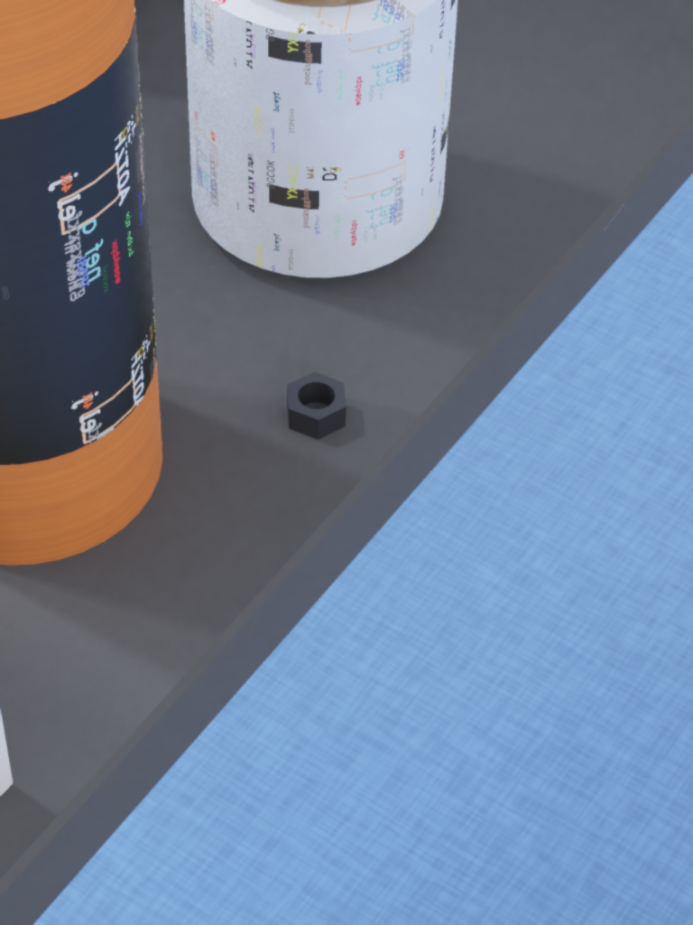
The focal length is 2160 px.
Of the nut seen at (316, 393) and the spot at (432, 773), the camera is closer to the nut seen at (316, 393).
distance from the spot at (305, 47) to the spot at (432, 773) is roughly 81 cm
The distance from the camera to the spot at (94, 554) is 58 cm.
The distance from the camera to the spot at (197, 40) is 60 cm.
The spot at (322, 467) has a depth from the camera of 60 cm.
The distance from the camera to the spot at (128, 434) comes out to 56 cm.
